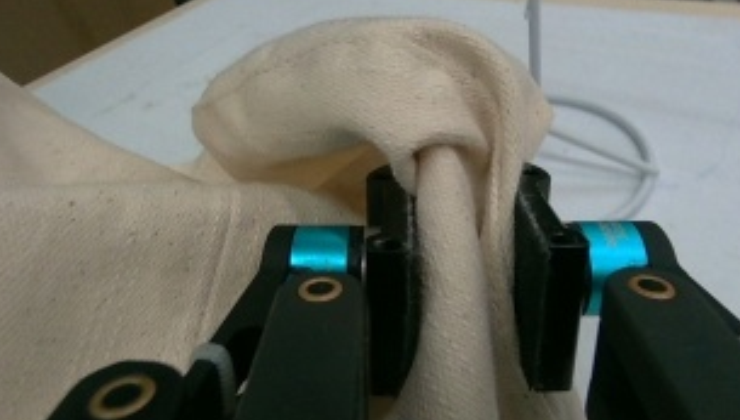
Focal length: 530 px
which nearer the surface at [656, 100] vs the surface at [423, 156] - the surface at [423, 156]
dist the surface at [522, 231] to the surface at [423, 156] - 22 millimeters
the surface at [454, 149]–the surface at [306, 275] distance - 38 millimeters
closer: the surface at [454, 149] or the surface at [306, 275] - the surface at [306, 275]
